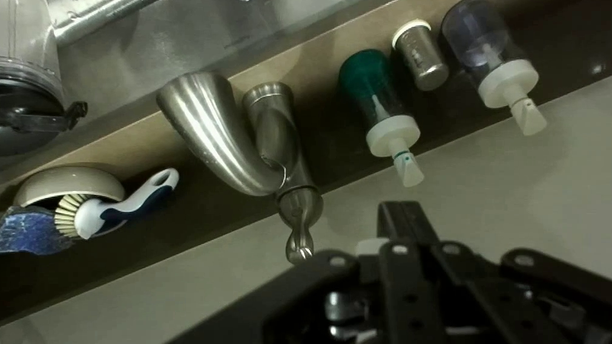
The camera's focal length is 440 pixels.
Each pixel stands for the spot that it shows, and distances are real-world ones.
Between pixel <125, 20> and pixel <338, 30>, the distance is twenty-nine centimetres.
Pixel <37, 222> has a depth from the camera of fifty-four centimetres.
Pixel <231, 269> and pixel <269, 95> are twenty-four centimetres apart.
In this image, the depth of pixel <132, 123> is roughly fifty-three centimetres.
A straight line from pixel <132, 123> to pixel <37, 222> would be seventeen centimetres long.
